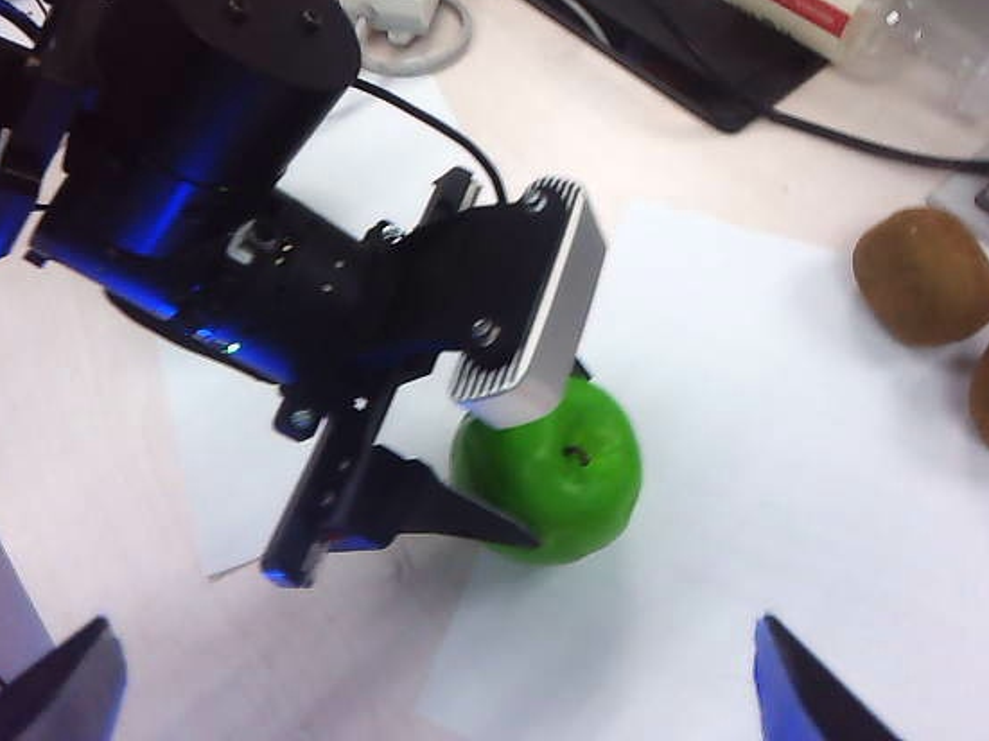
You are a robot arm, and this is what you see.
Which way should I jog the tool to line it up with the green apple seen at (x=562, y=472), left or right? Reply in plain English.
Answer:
With respect to the fingers, the green apple seen at (x=562, y=472) is located on the right.
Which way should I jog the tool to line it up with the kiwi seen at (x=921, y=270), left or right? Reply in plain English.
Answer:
With respect to the fingers, the kiwi seen at (x=921, y=270) is located on the right.
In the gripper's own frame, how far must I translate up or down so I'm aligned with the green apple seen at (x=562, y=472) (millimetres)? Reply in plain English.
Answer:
The TCP, moving up or down in the end effector's frame to center on the green apple seen at (x=562, y=472), needs to go 138 millimetres down.
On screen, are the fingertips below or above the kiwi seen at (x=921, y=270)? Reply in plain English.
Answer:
In the photo, the fingertips are below the kiwi seen at (x=921, y=270).
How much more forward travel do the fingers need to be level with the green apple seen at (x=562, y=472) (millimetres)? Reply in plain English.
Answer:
Along the tool axis, the green apple seen at (x=562, y=472) sits beyond the tool tip by 174 millimetres.
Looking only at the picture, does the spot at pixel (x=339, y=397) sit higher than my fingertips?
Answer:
Yes.
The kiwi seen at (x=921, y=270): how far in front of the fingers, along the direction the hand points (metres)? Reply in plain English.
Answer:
Ignoring sideways offset, the kiwi seen at (x=921, y=270) is ahead of the fingertips along the approach axis by 0.288 metres.
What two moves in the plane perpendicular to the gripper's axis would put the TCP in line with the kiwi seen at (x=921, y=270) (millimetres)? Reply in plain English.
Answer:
To center the kiwi seen at (x=921, y=270) on the tool axis, the gripper moves 201 millimetres right and 109 millimetres down.
